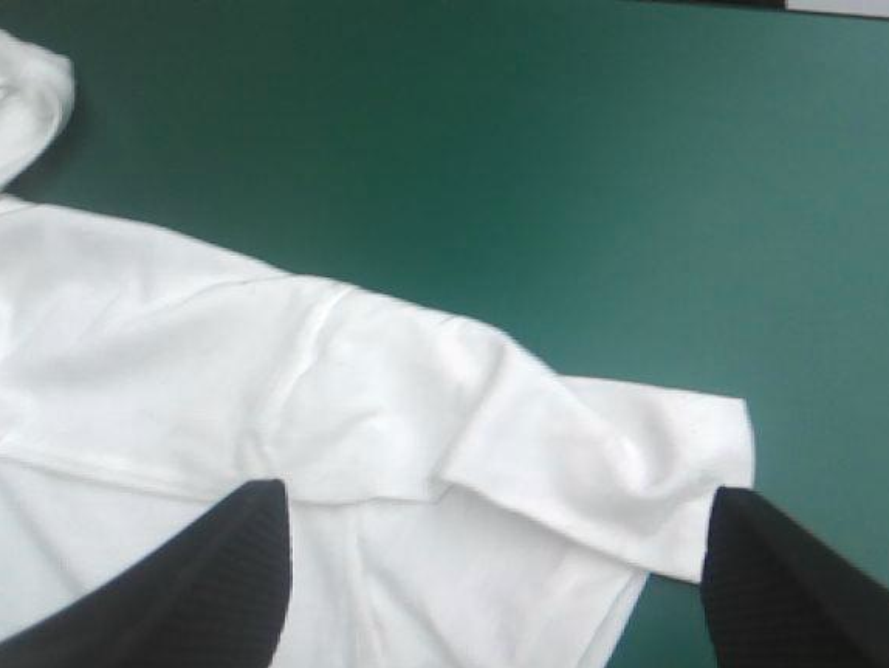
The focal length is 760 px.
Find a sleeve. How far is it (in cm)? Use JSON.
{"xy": [485, 603], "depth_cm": 25.4}
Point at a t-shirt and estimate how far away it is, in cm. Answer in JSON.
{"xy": [488, 502], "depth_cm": 26.6}
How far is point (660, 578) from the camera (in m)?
0.25
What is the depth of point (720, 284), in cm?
27.7
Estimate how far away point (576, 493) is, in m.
0.26
